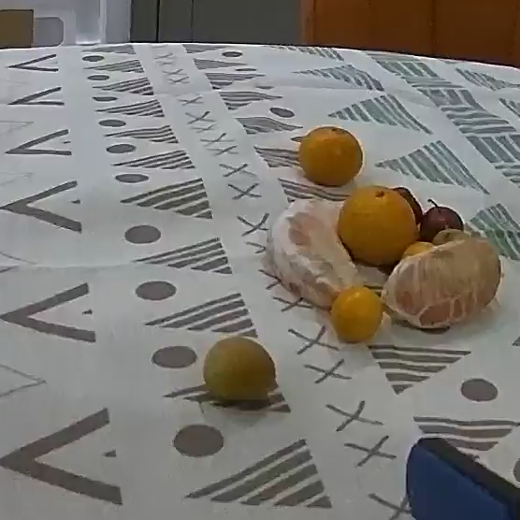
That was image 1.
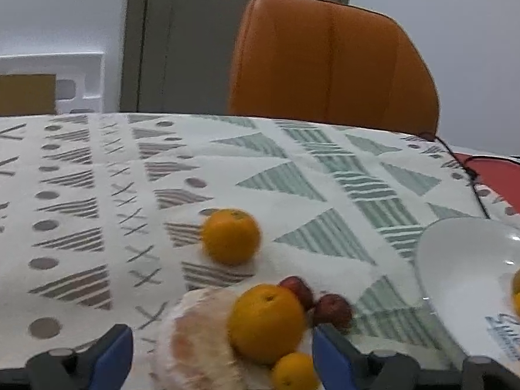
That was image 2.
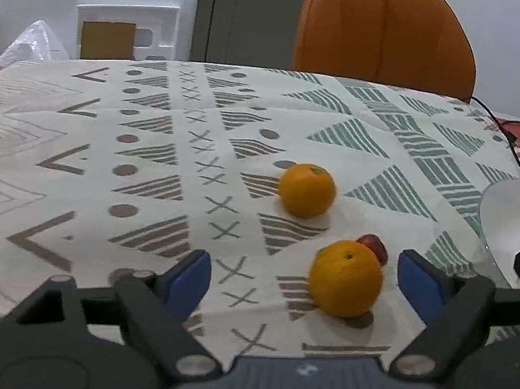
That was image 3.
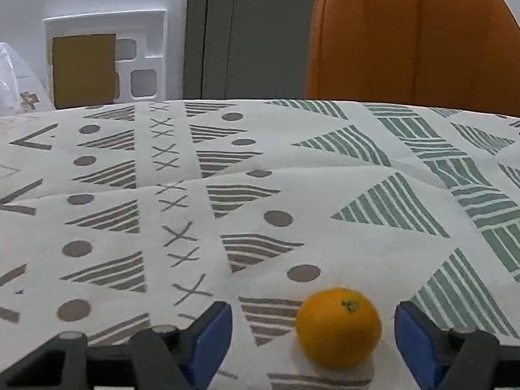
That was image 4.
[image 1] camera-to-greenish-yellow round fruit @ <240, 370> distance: 10.3 inches
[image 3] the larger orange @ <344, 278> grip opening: 1.5 inches
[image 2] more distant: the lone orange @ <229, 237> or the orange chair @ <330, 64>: The orange chair
